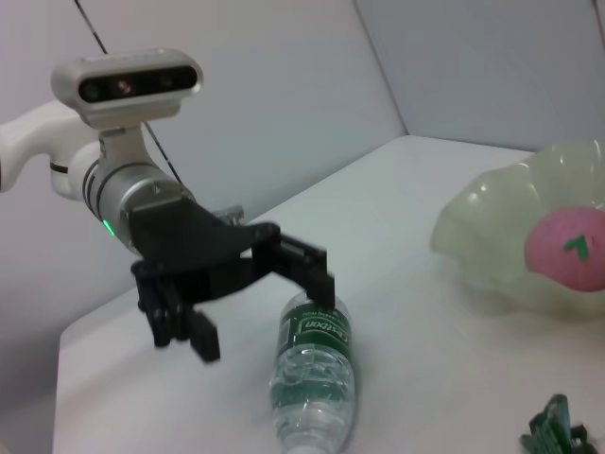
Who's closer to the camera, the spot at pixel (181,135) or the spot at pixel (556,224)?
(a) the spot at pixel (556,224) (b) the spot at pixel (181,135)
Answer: (a)
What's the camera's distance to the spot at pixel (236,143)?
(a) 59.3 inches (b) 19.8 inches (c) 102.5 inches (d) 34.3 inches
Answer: (d)
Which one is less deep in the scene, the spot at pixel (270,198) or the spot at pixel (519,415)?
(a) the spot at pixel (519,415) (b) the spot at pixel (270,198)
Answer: (a)
